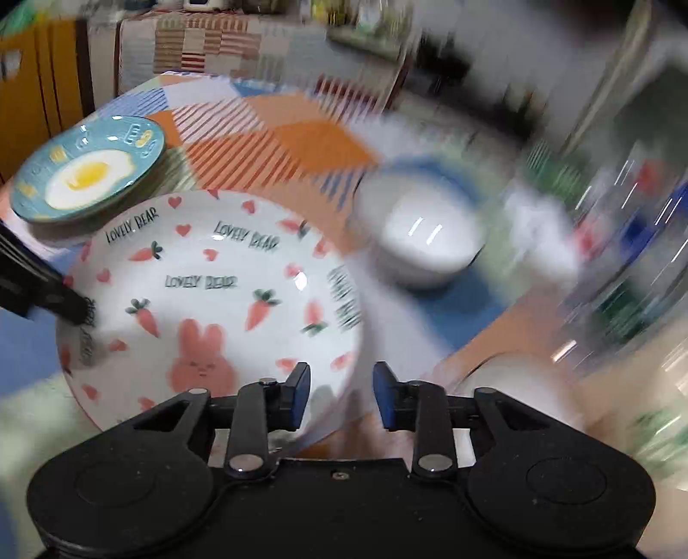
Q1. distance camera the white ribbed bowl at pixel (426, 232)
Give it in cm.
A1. I'd say 30.4 cm.

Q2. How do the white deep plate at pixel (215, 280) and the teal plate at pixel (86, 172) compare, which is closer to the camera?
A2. The white deep plate, by the look of it.

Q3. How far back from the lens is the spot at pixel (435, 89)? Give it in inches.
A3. 40.8 in from the camera.

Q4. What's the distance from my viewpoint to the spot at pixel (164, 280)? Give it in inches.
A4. Somewhere near 8.2 in.

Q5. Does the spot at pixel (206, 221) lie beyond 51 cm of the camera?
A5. No

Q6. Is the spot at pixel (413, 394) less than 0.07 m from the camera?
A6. No

